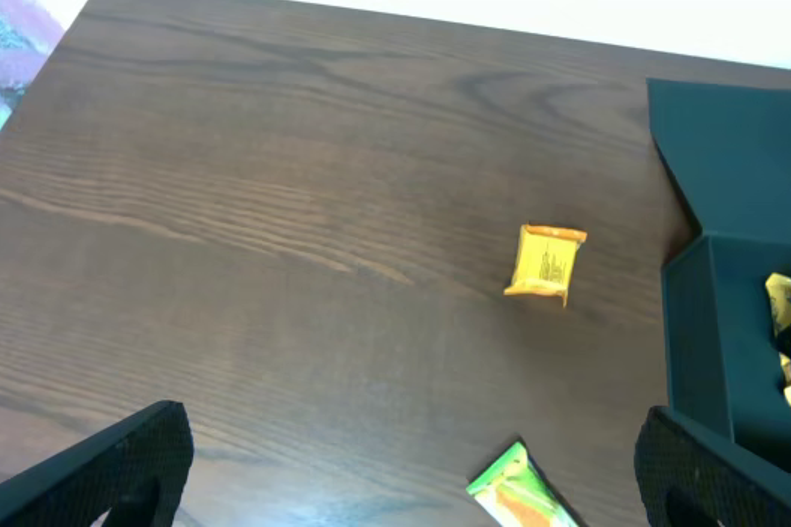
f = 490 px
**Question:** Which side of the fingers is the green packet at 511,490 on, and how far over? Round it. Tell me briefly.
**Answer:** Just about 8 centimeters right.

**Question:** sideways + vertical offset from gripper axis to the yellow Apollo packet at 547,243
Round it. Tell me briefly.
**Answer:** It's 13 centimeters right and 12 centimeters down.

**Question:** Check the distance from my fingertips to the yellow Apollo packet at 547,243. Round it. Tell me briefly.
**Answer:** Distance is 39 centimeters.

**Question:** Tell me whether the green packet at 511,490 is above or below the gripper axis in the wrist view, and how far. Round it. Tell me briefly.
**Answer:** A correction of 26 centimeters down.

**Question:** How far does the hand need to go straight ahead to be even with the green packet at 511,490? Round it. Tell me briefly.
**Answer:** The green packet at 511,490 is 19 centimeters ahead.

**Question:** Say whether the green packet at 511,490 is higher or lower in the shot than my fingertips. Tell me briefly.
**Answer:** The green packet at 511,490 is lower in the shot.

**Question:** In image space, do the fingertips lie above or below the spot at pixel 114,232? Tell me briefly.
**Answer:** The fingertips appear below the spot at pixel 114,232 in the picture.

